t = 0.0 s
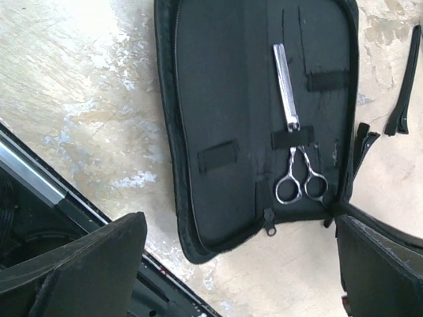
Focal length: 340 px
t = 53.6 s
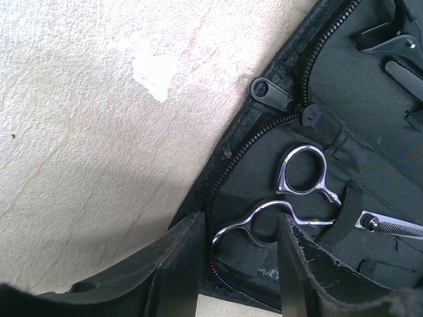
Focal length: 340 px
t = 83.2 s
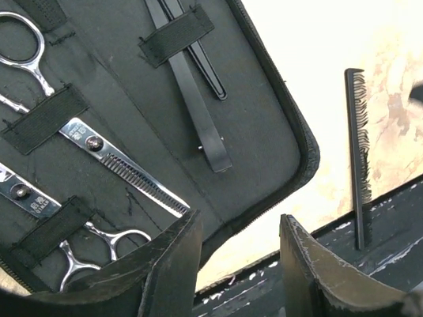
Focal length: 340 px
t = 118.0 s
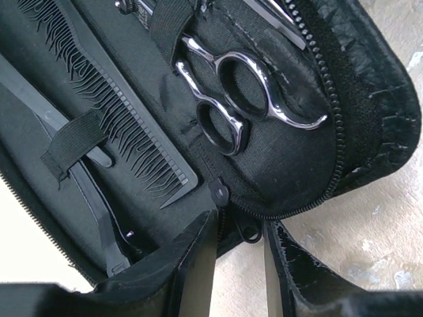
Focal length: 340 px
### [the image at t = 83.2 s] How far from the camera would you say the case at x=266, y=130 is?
The photo places the case at x=266, y=130 at a depth of 230 mm.

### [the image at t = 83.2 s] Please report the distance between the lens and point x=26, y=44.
In camera coordinates, point x=26, y=44 has a depth of 192 mm.

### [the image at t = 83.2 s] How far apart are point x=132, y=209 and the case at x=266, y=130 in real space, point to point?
Between point x=132, y=209 and the case at x=266, y=130, the distance is 100 mm.

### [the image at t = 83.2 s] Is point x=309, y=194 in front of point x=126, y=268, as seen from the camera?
No.

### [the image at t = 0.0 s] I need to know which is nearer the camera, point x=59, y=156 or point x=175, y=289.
Measured from the camera, the closer of point x=59, y=156 and point x=175, y=289 is point x=59, y=156.

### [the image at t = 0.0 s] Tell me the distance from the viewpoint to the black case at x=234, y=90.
The camera depth at the black case at x=234, y=90 is 282 mm.

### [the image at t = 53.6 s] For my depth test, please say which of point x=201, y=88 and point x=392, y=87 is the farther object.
In terms of distance to the camera, between point x=201, y=88 and point x=392, y=87 the larger belongs to point x=392, y=87.

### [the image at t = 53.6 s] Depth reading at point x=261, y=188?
Measured from the camera, point x=261, y=188 is 162 mm away.

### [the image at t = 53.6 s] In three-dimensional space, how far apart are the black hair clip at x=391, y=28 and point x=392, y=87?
Measured in 3D, the distance from the black hair clip at x=391, y=28 to point x=392, y=87 is 31 mm.

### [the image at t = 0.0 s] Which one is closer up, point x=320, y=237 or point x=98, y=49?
Looking at point x=320, y=237 and point x=98, y=49, the camera sits closer to point x=98, y=49.

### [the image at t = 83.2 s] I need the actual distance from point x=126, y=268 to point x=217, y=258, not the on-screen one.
Point x=217, y=258 lies at a distance from point x=126, y=268 of about 170 mm.

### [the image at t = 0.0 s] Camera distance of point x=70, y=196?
The distance from the camera to point x=70, y=196 is 272 mm.

